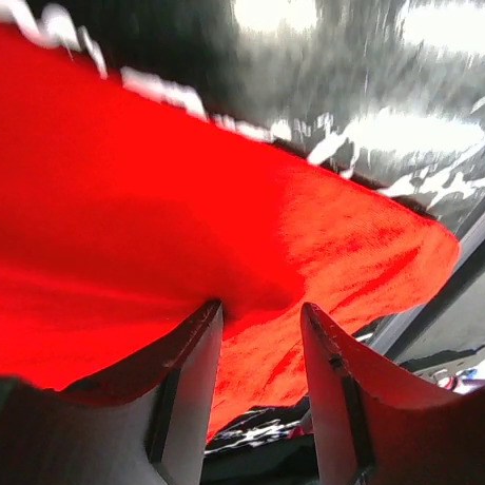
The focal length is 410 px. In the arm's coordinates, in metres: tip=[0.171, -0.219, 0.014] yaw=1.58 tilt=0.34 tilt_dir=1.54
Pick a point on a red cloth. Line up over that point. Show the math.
Red cloth: at (91, 211)
Where the gripper would land: (256, 306)
Offset right in the picture ≈ -0.041 m
Offset up in the picture ≈ 0.057 m
Picture right, in the arm's axes = (cos(yaw), sin(yaw)) = (cos(1.58), sin(1.58)) = (-0.009, 1.000)
Picture up, in the arm's axes = (-sin(yaw), cos(yaw)) = (-1.000, -0.009)
Move = offset right × picture right + offset up × picture up = -0.041 × (-0.009, 1.000) + 0.057 × (-1.000, -0.009) = (-0.057, -0.042) m
Goal = tip + move = (0.171, -0.219) + (-0.057, -0.042) = (0.114, -0.261) m
Distance to move = √((-0.057)² + (-0.042)²) = 0.071 m
Lined up already (within 0.02 m)? 0.071 ≥ 0.02, so no
